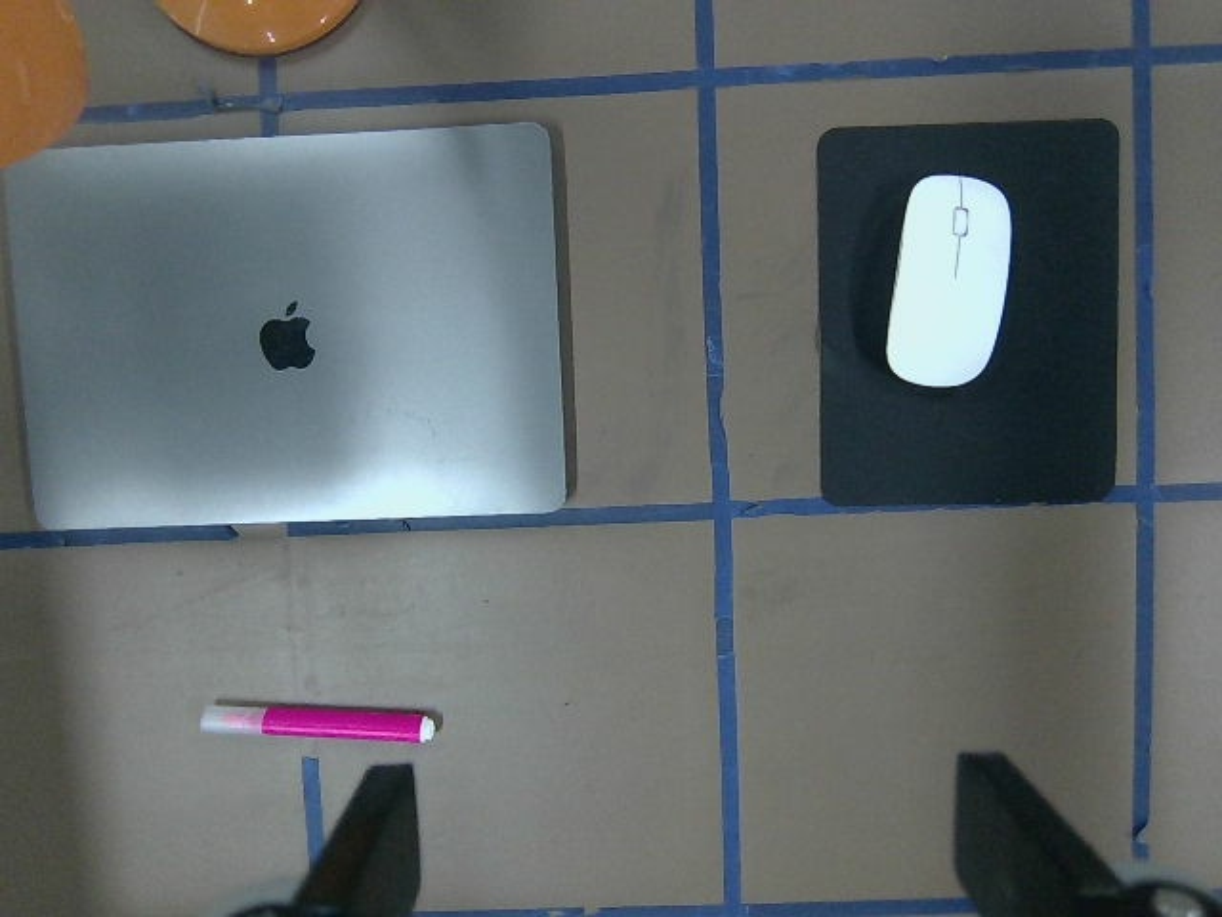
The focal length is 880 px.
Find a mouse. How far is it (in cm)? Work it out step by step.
Location: (951, 268)
Opposite edges: (936, 386), (966, 176)
Span in the image = sqrt((966 - 936)^2 + (386 - 176)^2) = 212 px
Real span ≈ 11.2 cm
Depth = focal length * real span / span in the image = 880 * 11.2 / 212 = 46.5 cm
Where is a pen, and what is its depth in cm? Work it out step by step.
Location: (235, 721)
Opposite edges: (201, 716), (434, 728)
Span in the image = sqrt((434 - 201)^2 + (728 - 716)^2) = 233 px
Real span ≈ 13.7 cm
Depth = focal length * real span / span in the image = 880 * 13.7 / 233 = 51.7 cm
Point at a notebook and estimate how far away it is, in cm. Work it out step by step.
Location: (277, 329)
Opposite edges: (18, 344), (558, 316)
Span in the image = sqrt((558 - 18)^2 + (344 - 316)^2) = 541 px
Real span ≈ 30.6 cm
Depth = focal length * real span / span in the image = 880 * 30.6 / 541 = 49.8 cm
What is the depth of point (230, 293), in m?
0.49
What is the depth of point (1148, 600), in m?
0.50
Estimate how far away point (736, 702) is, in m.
0.51
